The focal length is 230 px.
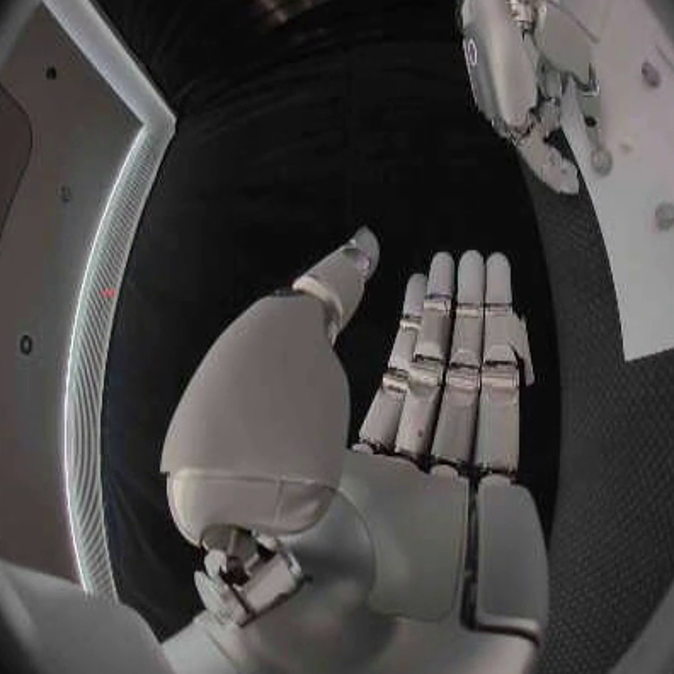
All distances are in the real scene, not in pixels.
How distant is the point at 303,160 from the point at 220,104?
81.9cm

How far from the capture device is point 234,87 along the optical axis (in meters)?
0.923

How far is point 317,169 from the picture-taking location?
0.662m

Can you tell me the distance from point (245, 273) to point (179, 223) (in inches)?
20.12

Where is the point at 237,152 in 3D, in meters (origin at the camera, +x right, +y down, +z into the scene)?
(-0.434, -0.624, 0.805)

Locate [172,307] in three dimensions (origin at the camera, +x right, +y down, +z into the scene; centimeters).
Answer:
(-65.0, -8.5, 77.4)

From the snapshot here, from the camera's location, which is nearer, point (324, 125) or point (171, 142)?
point (324, 125)

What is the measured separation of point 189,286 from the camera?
75.8 centimetres

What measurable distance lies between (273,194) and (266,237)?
13.4 centimetres

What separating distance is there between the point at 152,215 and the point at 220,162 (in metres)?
0.521

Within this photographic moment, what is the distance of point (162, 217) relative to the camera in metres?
0.907

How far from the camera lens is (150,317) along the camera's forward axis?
0.815 metres

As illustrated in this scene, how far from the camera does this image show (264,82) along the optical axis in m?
0.845

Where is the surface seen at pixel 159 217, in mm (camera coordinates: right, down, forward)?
(-931, -480, 920)

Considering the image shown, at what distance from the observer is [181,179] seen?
0.909 meters

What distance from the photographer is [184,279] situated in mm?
773

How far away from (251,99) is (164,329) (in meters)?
0.954

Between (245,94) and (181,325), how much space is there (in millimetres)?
982

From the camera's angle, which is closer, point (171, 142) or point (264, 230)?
point (264, 230)

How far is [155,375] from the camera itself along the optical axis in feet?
2.483
